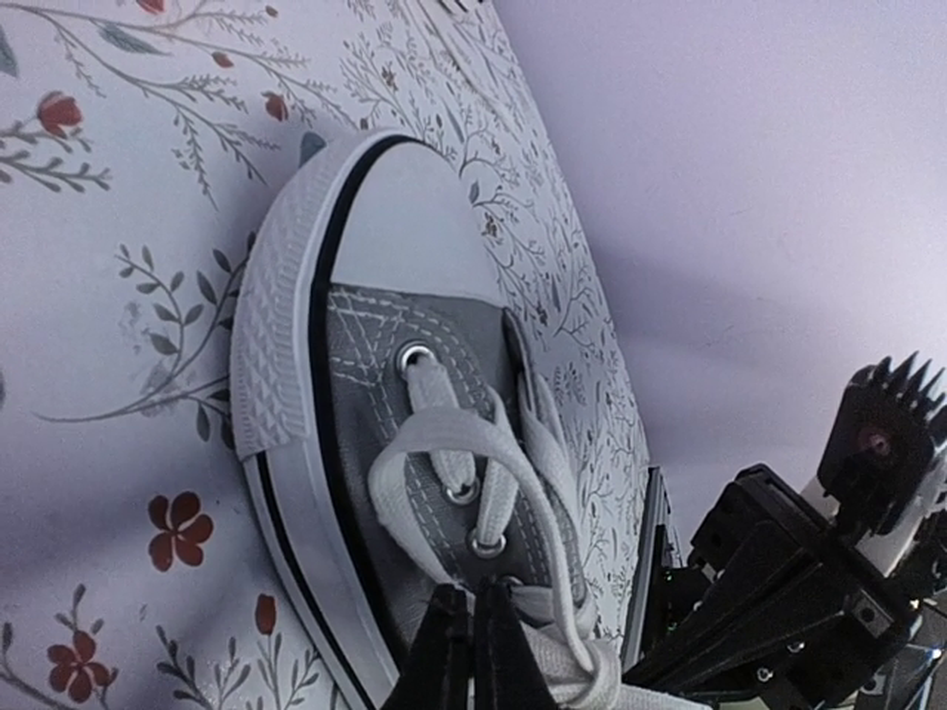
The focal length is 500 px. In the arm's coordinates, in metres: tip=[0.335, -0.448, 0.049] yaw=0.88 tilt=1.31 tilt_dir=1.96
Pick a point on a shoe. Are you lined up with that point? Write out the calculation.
Shoe: at (400, 437)
Spot straight below the gripper: (406, 604)
Offset right in the image ≈ -0.019 m
Offset up in the image ≈ 0.031 m
Image right, in the arm's axes = (cos(yaw), sin(yaw)) = (cos(0.88), sin(0.88)) = (0.637, 0.771)
Image up, in the arm's axes = (-sin(yaw), cos(yaw)) = (-0.771, 0.637)
Move = offset right × image right + offset up × image up = -0.019 × (0.637, 0.771) + 0.031 × (-0.771, 0.637) = (-0.036, 0.005) m
New position = tip + move = (0.335, -0.448) + (-0.036, 0.005) = (0.299, -0.443) m
Length of the move = √((-0.036)² + 0.005²) = 0.036 m
Lined up (within 0.02 m)? 0.036 ≥ 0.02, so no
